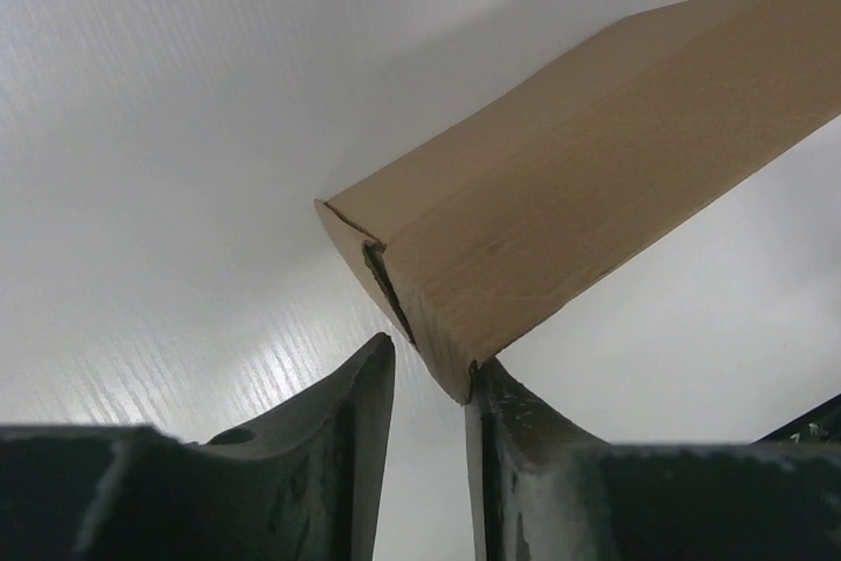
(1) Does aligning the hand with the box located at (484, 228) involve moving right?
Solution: Yes.
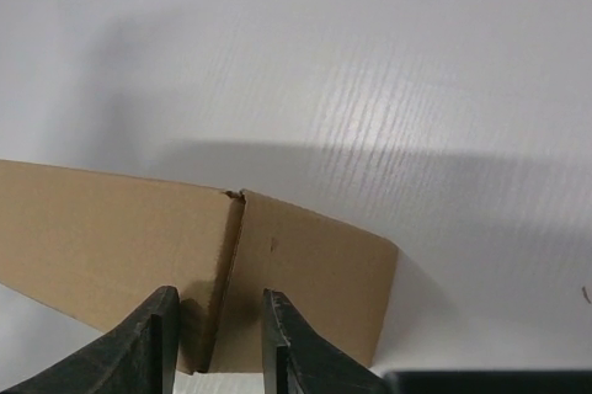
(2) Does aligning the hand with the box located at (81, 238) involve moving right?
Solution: No.
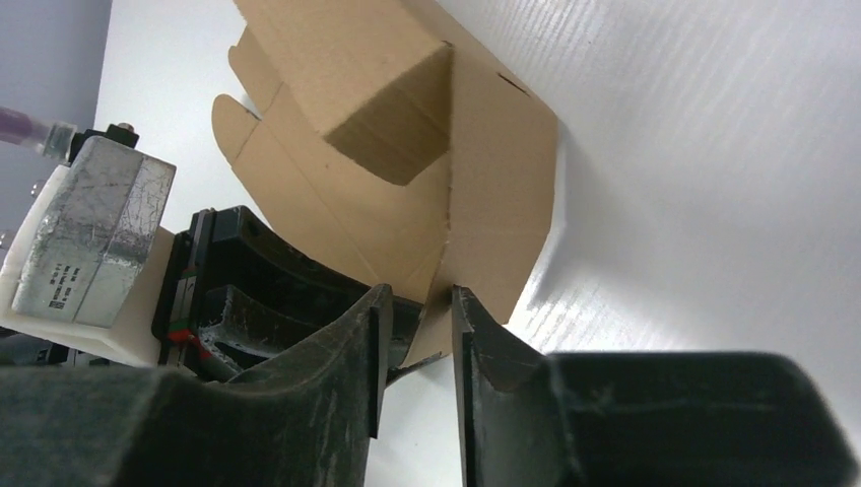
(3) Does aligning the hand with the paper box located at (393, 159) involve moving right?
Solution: No.
